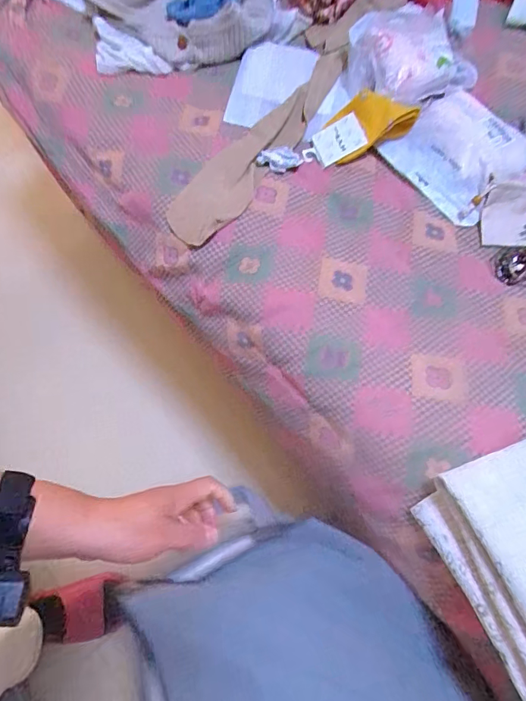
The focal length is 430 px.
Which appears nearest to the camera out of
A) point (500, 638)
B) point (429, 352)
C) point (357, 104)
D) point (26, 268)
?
point (500, 638)

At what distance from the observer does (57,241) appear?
1335mm

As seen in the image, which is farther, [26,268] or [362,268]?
[26,268]

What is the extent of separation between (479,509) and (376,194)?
0.402 m

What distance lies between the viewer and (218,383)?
1.451 metres

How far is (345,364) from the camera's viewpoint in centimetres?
48.3

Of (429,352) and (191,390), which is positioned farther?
(191,390)

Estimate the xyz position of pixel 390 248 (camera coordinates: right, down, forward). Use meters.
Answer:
(0.163, -0.131, 0.545)

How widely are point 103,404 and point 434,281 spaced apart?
3.973 feet

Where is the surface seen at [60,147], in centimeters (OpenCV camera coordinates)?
(-29.2, -29.2, 61.2)

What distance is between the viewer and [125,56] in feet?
2.015

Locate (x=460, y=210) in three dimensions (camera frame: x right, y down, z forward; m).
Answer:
(0.267, -0.189, 0.573)

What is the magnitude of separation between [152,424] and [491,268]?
46.77 inches

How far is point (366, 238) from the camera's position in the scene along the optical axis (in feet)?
1.788

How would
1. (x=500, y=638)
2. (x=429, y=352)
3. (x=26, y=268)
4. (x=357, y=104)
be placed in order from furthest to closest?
(x=26, y=268), (x=357, y=104), (x=429, y=352), (x=500, y=638)

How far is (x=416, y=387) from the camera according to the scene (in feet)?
1.554

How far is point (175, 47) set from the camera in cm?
61.8

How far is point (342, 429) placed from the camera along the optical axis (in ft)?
1.589

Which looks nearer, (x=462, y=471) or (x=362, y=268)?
(x=462, y=471)

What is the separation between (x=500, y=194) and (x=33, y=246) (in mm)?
1291

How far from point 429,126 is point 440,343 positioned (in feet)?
1.021

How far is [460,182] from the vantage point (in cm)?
57.4

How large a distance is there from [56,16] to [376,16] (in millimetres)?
488
